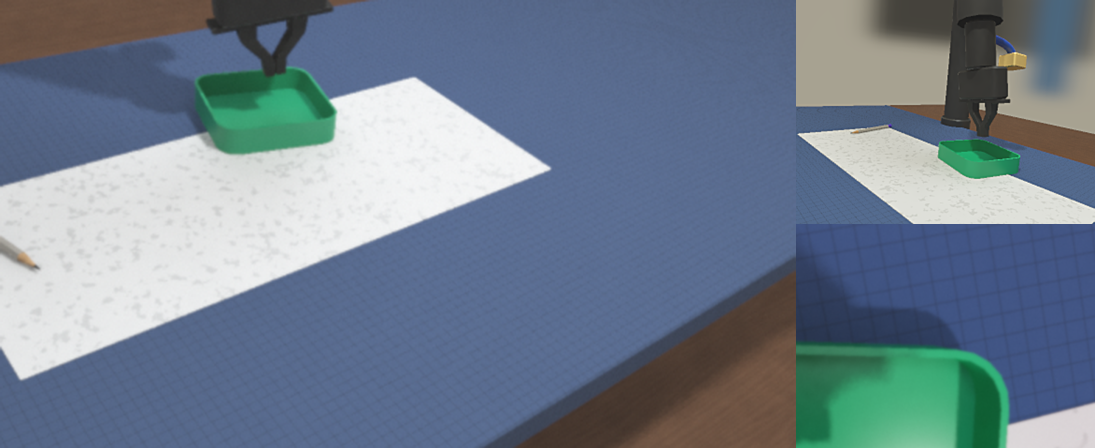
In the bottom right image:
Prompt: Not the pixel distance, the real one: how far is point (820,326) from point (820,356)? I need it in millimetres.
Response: 11 mm

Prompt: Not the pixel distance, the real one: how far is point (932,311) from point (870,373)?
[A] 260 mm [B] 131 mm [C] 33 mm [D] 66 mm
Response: [C] 33 mm

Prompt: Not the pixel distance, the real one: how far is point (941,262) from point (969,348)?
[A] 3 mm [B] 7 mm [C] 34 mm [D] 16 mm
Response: [C] 34 mm

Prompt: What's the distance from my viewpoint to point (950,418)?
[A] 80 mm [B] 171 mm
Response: [B] 171 mm

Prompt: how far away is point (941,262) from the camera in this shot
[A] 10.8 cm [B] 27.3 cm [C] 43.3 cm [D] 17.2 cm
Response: [D] 17.2 cm

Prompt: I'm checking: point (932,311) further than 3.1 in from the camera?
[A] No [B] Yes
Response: [B] Yes

